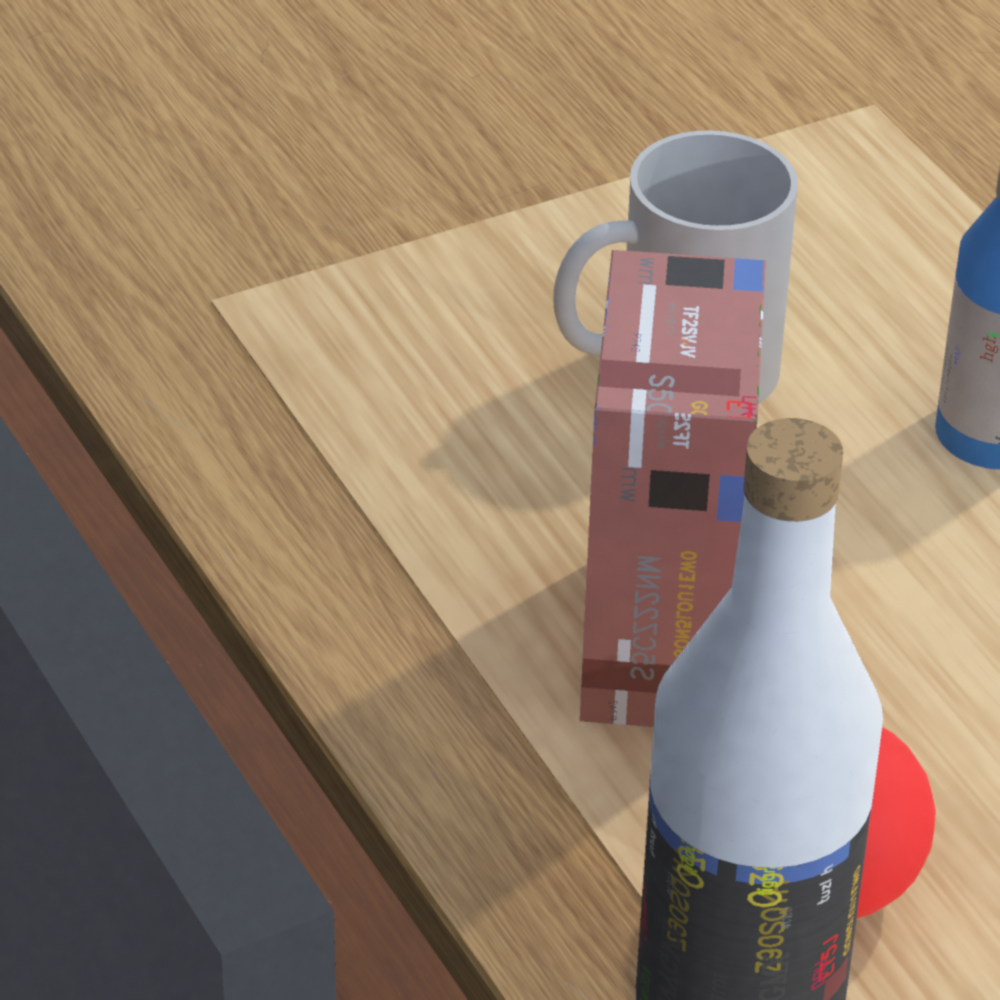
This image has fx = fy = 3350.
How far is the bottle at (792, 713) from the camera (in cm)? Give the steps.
Real span ~ 7.5 cm
Opposite edges: (655, 704), (882, 720)
Apparent span = sqrt((882 - 655)**2 + (720 - 704)**2) = 228 px
Depth = focal length * real span / apparent span = 3350 * 7.5 / 228 = 110.2 cm
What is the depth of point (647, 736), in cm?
137.0
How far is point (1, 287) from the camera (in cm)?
158.8
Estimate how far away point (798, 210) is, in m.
1.641
